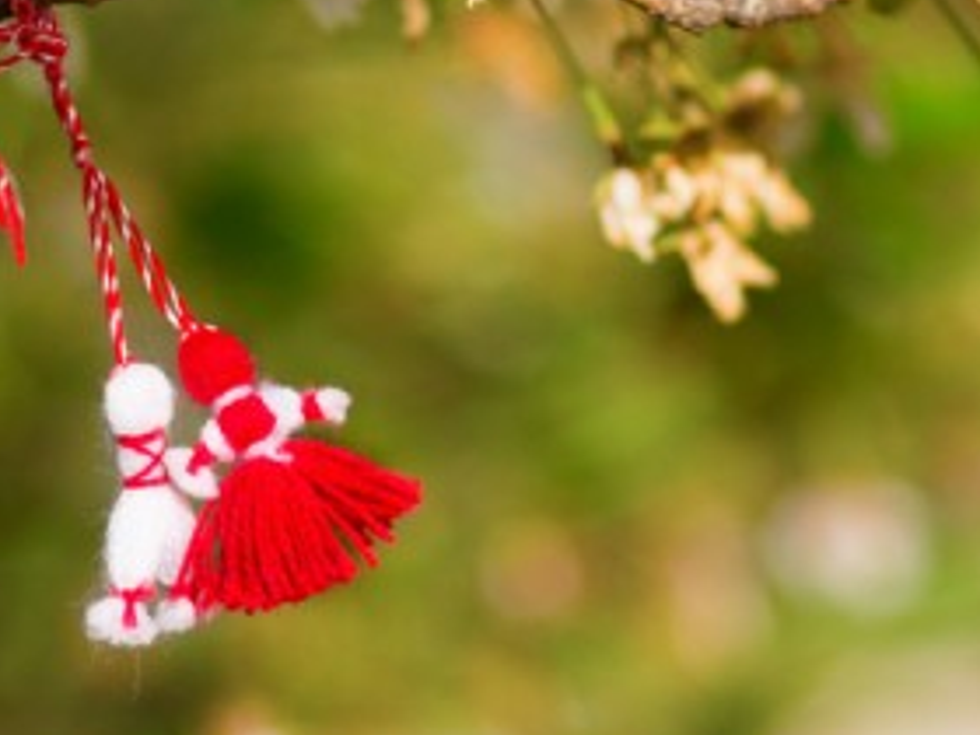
Input: Could you work out the distance between the red and white tassel @ [246, 425] and the dried flower @ [708, 194]? Reply in plain English.
Output: About 7.8 centimetres apart.
Input: How broad is the dried flower @ [708, 194]? Reply in plain English.
Output: I'd put it at 2.6 centimetres.
Input: If I'm looking through this camera, how far away is the dried flower @ [708, 194]? Reply in plain English.
Output: That's 49.1 centimetres.
